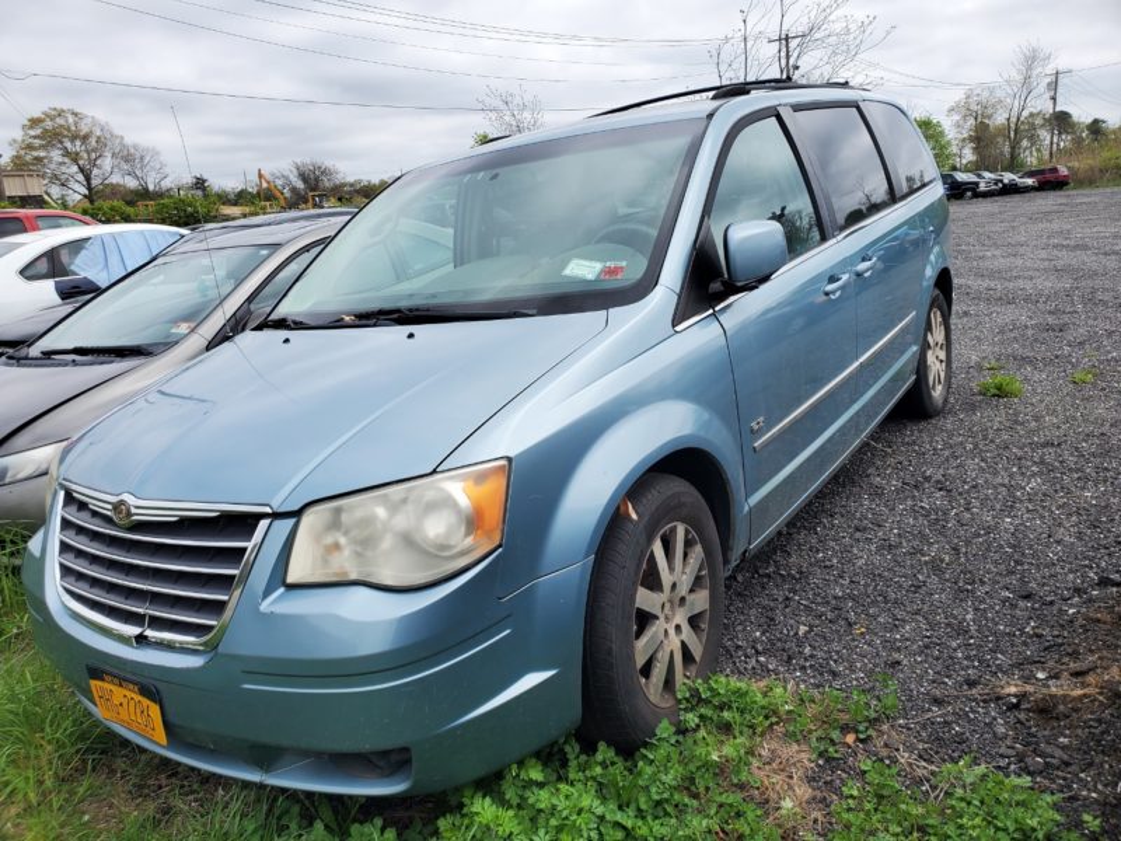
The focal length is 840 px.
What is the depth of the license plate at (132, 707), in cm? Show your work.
Edge pixels: (89, 668), (167, 744)
Physical size ≈ 25.1 cm
Size in the image = sqrt((167 - 89)^2 + (744 - 668)^2) = 109 px
Distance from the camera = focal length * physical size / size in the image = 840 * 25.1 / 109 = 193.4 cm
